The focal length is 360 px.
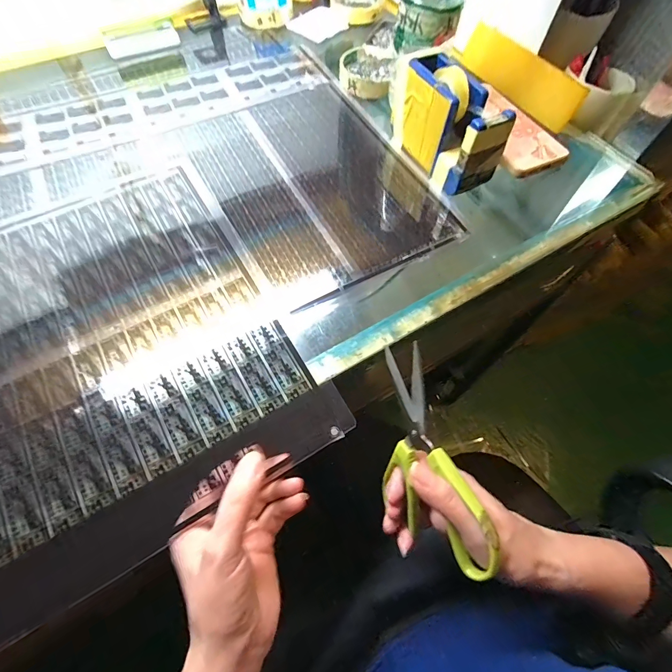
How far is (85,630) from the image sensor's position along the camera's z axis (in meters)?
0.24

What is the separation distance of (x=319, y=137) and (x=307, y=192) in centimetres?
9.5

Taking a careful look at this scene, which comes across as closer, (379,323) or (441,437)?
(379,323)

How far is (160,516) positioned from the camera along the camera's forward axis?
0.25 metres

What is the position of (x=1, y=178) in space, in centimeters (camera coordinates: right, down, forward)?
(-35.5, -16.7, 38.7)

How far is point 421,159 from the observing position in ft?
1.32

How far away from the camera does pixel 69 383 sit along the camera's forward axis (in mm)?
278

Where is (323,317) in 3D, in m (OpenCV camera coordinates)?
(-0.010, -0.016, 0.317)

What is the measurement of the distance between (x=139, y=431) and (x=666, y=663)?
39.8cm

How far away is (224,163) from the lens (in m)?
0.40

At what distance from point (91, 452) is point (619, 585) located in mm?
370

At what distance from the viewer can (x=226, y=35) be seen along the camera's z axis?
1.873 ft

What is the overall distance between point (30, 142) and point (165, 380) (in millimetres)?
367

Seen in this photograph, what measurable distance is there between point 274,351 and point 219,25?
0.59 meters

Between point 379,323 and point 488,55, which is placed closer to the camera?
point 379,323

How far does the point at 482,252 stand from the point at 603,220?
25.4 cm

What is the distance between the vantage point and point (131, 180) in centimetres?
38.8

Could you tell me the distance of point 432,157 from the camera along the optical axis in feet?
1.27

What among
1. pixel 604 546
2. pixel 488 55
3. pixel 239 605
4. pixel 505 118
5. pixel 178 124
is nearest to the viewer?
pixel 239 605

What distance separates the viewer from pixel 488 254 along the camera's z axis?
633mm

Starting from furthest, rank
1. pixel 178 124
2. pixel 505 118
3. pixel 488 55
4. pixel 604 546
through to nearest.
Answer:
pixel 488 55 → pixel 178 124 → pixel 505 118 → pixel 604 546

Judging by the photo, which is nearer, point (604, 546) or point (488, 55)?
point (604, 546)

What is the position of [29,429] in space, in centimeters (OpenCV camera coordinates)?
(-22.0, 6.7, 26.2)
